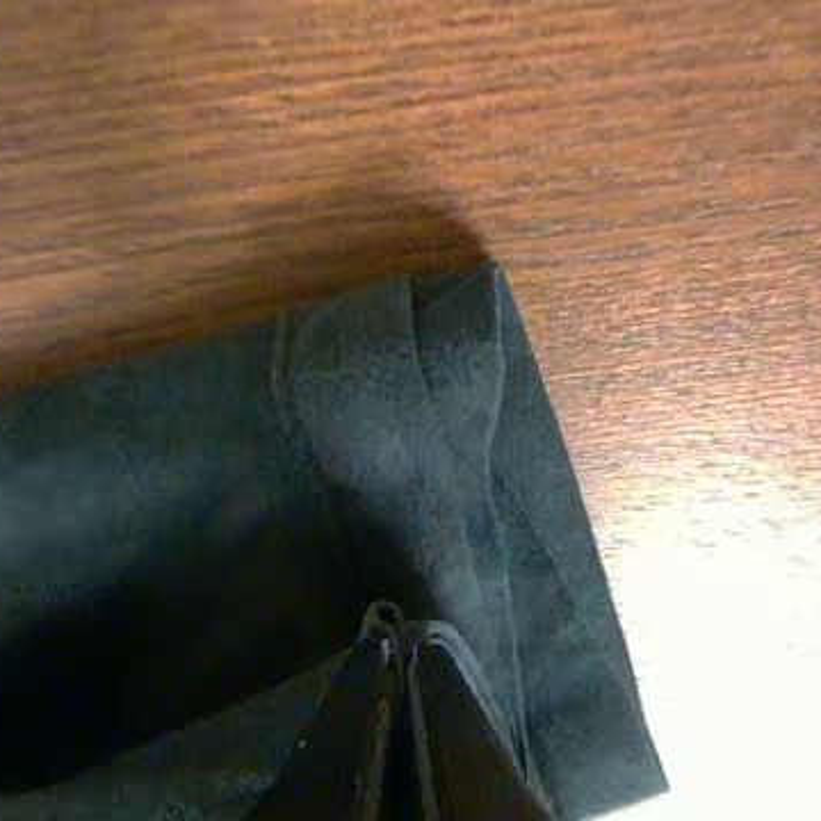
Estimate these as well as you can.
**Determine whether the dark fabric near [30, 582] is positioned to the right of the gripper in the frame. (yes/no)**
No.

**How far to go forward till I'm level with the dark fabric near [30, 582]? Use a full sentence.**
The along-axis distance from the fingertips to the dark fabric near [30, 582] works out to 5.8 cm.

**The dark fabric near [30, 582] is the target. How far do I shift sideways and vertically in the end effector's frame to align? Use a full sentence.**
The alignment correction needed for the dark fabric near [30, 582] in gripper coordinates is 8.0 cm left and 3.0 cm down.

